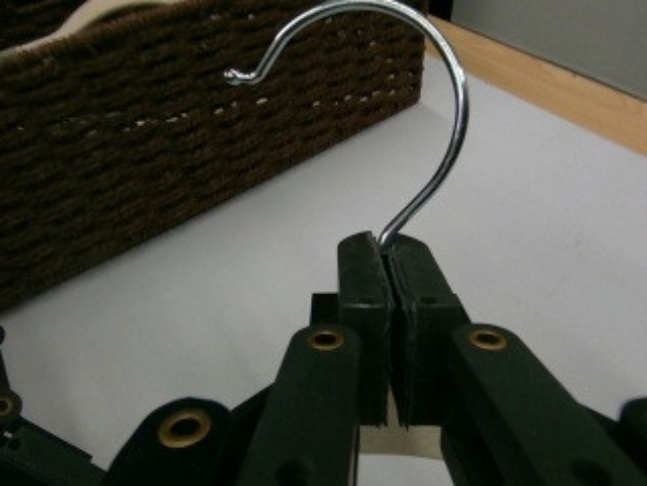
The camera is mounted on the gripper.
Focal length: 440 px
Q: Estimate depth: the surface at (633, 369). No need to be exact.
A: 8 inches
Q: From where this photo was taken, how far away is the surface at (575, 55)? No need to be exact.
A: 50 inches
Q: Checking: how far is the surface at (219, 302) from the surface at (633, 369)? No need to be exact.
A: 8 inches
